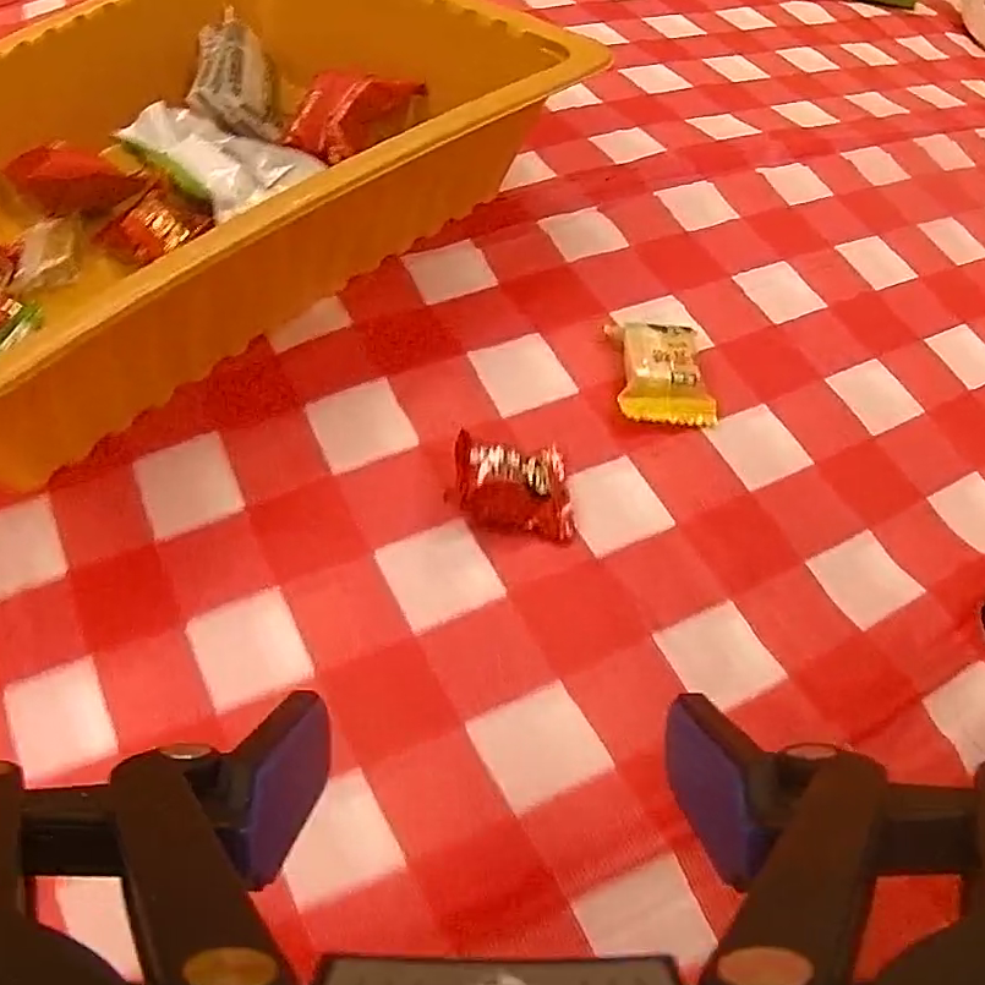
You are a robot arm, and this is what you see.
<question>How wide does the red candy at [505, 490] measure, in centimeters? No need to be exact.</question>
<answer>Approximately 2 cm.</answer>
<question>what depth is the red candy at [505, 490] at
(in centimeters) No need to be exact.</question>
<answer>Approximately 25 cm.</answer>
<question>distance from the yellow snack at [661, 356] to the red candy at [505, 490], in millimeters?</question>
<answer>Approximately 76 mm.</answer>
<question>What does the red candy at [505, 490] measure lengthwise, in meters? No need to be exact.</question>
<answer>Approximately 0.03 m.</answer>
